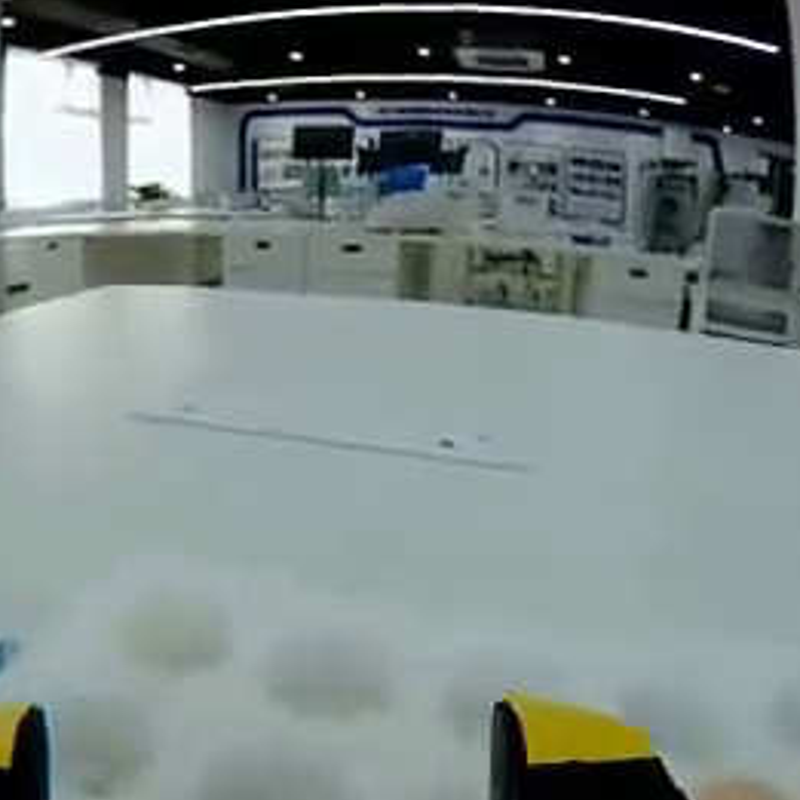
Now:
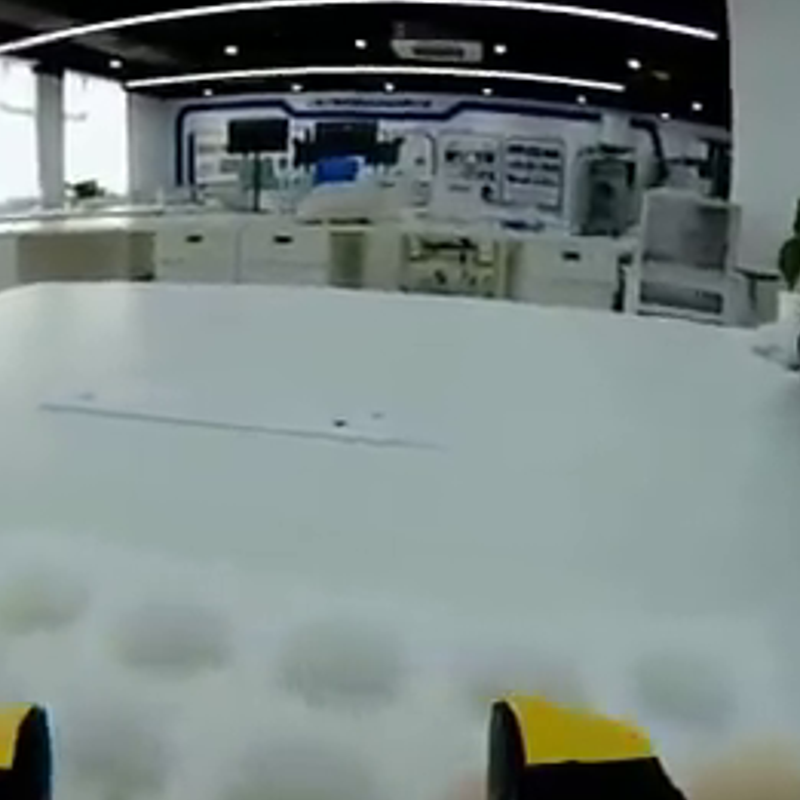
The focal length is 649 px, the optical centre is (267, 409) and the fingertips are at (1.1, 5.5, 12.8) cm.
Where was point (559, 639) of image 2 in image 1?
[646, 661]
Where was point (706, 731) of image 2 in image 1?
out of view
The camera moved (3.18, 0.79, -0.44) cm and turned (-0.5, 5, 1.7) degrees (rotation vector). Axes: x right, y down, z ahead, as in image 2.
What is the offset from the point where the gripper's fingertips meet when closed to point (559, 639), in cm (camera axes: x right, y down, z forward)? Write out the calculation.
Match in image 1: (646, 661)
Lens distortion: too large to triangulate
Estimated depth ≈ 18.5 cm
Right of the camera ≈ 9.4 cm
Down from the camera ≈ 7.4 cm
From the fingertips = (right, down, depth) - fingertips = (9.4, 7.4, 18.5) - (1.1, 5.5, 12.8) = (8.3, 1.9, 5.7) cm
Would the fingertips close on that exact spot? no
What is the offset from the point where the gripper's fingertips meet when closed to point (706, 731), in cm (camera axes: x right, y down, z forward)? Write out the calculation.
Match in image 1: out of view, so can't triangulate
Estimated depth ≈ 13.8 cm
Right of the camera ≈ 12.6 cm
Down from the camera ≈ 9.3 cm
From the fingertips = (right, down, depth) - fingertips = (12.6, 9.3, 13.8) - (1.1, 5.5, 12.8) = (11.5, 3.8, 1.0) cm
Would the fingertips close on that exact spot? no
